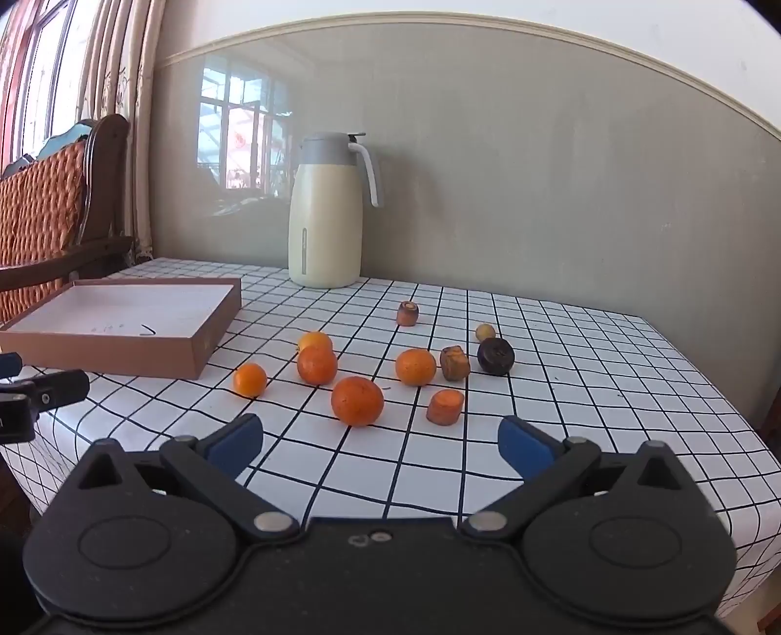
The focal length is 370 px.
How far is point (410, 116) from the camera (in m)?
0.607
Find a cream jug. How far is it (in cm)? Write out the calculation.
Pixel: (325, 230)
Opposite edges: (290, 204), (363, 213)
Size in pixels = √((363 - 290)² + (213 - 204)²) = 74 px
True size ≈ 12.7 cm
Depth = focal length · true size / size in pixels = 370 · 12.7 / 74 = 63.5 cm
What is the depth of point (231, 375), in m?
0.346
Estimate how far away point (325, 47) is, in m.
0.579
